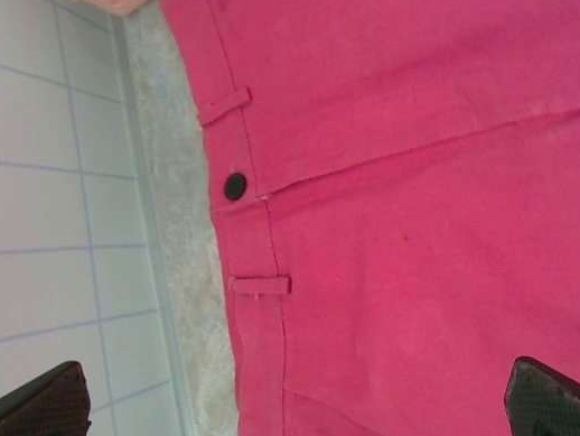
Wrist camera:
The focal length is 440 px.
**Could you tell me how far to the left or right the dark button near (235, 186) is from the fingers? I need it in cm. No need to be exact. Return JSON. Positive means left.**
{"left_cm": 5}

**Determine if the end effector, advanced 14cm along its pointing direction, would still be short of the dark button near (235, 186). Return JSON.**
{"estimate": true}

